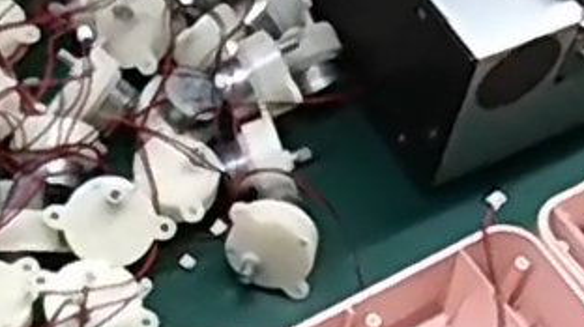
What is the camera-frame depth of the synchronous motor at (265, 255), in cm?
39.7
